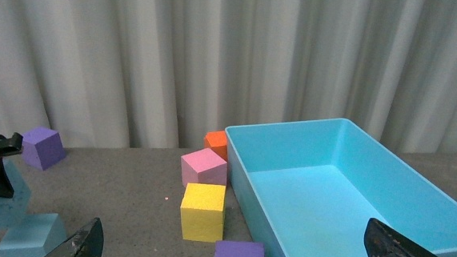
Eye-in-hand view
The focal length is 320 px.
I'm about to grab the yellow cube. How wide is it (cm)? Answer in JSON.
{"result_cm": 5.7}

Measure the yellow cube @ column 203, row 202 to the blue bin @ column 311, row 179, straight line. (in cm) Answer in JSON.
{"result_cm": 25.4}

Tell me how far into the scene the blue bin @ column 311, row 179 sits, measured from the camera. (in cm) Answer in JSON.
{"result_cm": 58.6}

